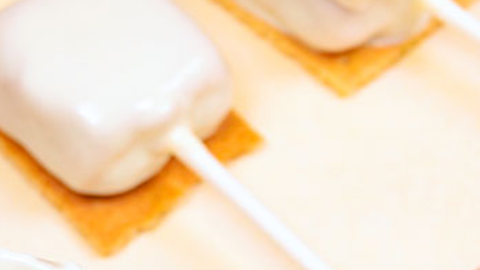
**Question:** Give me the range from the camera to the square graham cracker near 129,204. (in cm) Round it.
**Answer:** 52 cm

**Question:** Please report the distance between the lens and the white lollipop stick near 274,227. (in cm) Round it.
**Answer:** 50 cm

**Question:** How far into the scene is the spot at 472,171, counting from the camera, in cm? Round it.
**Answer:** 52 cm

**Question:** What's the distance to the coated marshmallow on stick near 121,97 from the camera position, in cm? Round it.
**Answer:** 50 cm

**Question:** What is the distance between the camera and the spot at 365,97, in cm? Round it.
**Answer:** 54 cm

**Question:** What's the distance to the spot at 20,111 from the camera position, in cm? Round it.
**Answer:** 52 cm

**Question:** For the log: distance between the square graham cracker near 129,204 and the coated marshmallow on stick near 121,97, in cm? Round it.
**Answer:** 3 cm

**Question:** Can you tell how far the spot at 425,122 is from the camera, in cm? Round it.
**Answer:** 53 cm

